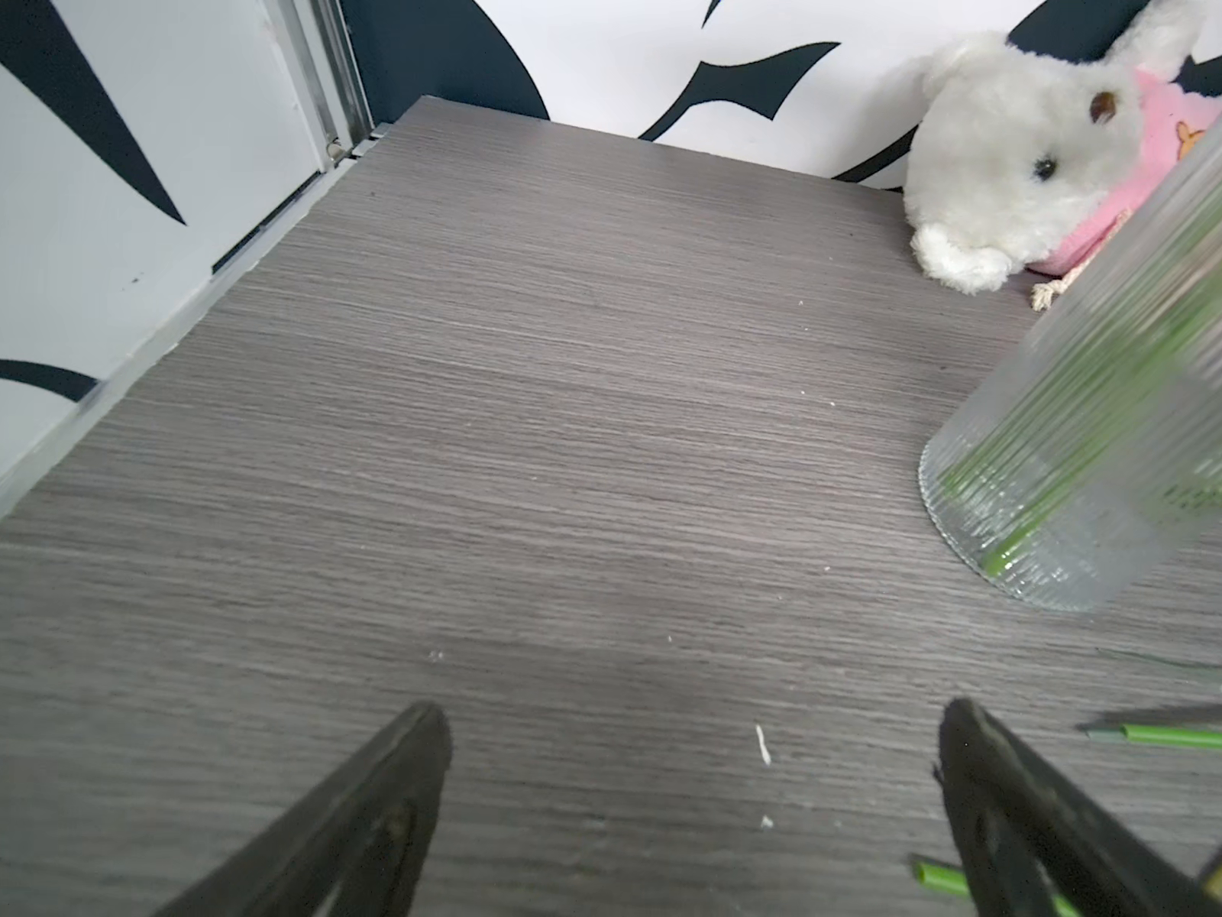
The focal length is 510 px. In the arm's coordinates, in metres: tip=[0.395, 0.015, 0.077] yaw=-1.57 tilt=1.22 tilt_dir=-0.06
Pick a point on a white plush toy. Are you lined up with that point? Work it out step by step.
White plush toy: at (1048, 144)
Spot straight below the gripper: (651, 797)
Gap right in the picture ≈ 0.200 m
Gap up in the picture ≈ 0.275 m
Picture right, in the arm's axes = (cos(yaw), sin(yaw)) = (cos(-1.57), sin(-1.57)) = (0.001, -1.000)
Picture up, in the arm's axes = (-sin(yaw), cos(yaw)) = (1.000, 0.001)
Move = gap right · picture right + gap up · picture up = 0.200 · (0.001, -1.000) + 0.275 · (1.000, 0.001) = (0.275, -0.200) m
Target = tip + move = (0.395, 0.015) + (0.275, -0.200) = (0.670, -0.185) m
Length of the move = √(0.275² + (-0.200)²) = 0.340 m
Lined up (within 0.02 m)? 0.340 ≥ 0.02, so no
